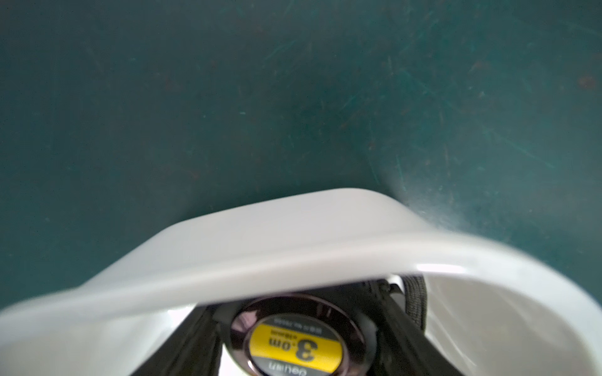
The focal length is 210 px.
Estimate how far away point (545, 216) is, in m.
0.10
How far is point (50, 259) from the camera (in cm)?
11.6
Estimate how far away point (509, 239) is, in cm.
10.3
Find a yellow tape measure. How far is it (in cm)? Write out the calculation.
Location: (295, 345)
Endpoints: (248, 344), (342, 344)
Size in the image = 342 - 248 = 94 px
Actual size: about 3.0 cm
Depth = focal length * actual size / size in the image = 210 * 3.0 / 94 = 6.7 cm
